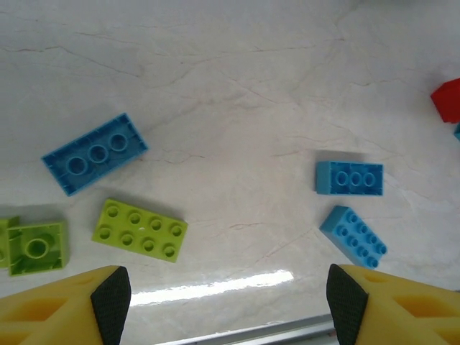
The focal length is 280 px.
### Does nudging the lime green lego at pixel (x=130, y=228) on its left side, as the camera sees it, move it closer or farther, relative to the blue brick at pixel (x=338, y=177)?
Closer.

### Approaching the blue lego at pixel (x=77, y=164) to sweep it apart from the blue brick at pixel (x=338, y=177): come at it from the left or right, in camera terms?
Right.

